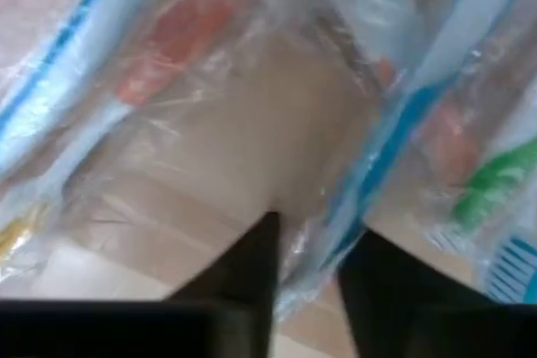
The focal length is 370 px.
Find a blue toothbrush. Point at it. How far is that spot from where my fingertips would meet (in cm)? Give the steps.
Where the fingertips would meet: pixel (309, 227), depth: about 10.9 cm
Blue toothbrush: pixel (43, 96), depth: about 8.2 cm
Ahead = object depth - fingertip depth = 8.2 - 10.9 = -2.7 cm
Right of the fingertips: about -6.3 cm
Down from the fingertips: about -3.4 cm
Total distance = sqrt(ahead^2 + right^2 + down^2) = sqrt((-2.7)^2 + (-6.3)^2 + (-3.4)^2) = 7.7 cm
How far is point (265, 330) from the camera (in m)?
0.073
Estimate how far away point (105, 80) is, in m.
0.084
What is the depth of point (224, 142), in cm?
9.7
